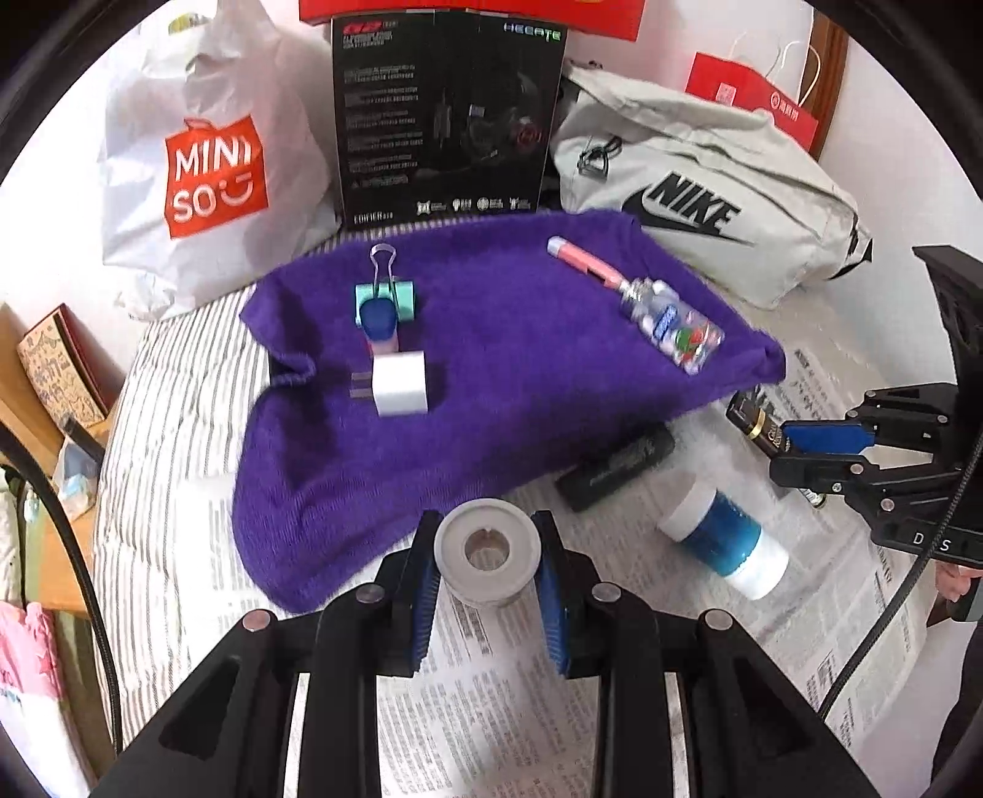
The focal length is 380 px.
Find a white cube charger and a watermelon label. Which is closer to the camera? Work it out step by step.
White cube charger: pixel (400, 383), depth ≈ 19.3 cm
Watermelon label: pixel (669, 323), depth ≈ 24.1 cm
Comparison: 19.3 < 24.1
Closer: white cube charger
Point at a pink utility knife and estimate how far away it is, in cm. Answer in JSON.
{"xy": [581, 261], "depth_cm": 30.2}
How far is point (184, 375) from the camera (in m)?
0.226
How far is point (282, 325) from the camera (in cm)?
20.7
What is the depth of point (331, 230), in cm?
32.1
